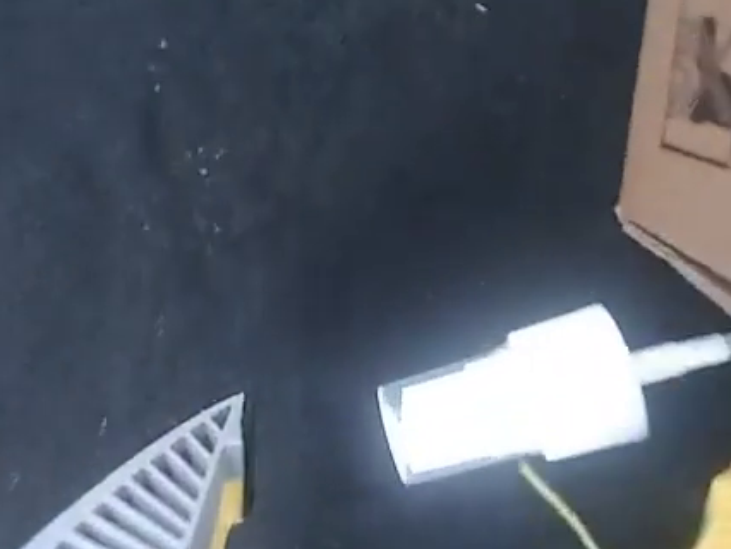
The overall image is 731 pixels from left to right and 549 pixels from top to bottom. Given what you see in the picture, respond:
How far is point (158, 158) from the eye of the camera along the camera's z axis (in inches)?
5.40

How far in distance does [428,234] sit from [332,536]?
65 mm

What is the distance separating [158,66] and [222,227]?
0.096 feet

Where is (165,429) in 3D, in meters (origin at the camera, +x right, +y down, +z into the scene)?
(-0.039, 0.030, 0.150)

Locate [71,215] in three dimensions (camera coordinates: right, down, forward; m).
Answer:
(-0.053, -0.011, 0.139)

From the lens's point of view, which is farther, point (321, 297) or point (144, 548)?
point (321, 297)

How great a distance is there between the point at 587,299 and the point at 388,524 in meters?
0.06

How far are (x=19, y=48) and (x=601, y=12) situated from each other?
9.8 cm

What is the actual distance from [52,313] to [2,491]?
0.04 m

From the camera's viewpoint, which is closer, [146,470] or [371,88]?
[146,470]

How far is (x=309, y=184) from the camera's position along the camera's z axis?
13.9 cm

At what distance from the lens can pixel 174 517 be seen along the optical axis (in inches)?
4.06

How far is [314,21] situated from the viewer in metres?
0.13

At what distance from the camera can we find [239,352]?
14.7cm

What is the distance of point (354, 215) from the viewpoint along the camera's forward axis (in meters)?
0.14

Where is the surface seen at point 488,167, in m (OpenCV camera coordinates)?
(0.022, -0.019, 0.140)

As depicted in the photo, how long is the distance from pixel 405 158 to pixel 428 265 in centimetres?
2.0

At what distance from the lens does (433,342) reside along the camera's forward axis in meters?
0.15

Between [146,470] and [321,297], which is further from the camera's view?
[321,297]

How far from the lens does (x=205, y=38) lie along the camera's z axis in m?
0.13

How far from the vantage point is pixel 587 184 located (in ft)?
0.47
